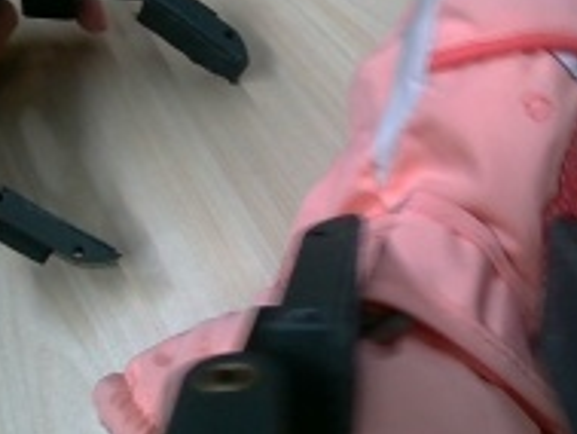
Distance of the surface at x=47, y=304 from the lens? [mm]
238mm
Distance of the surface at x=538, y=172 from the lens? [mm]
104mm
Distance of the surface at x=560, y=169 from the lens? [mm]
111mm
